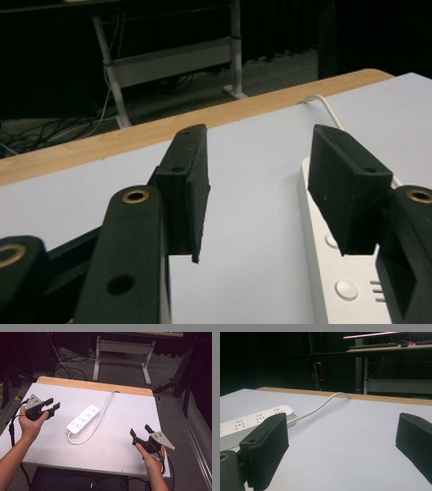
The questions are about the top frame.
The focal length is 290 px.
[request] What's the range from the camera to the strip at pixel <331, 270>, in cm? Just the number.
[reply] 21.7
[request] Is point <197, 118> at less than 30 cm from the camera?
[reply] no
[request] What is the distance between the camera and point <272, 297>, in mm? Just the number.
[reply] 234
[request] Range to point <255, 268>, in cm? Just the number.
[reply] 25.7
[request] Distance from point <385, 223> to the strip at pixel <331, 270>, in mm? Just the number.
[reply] 163
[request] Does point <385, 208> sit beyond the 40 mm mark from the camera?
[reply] yes
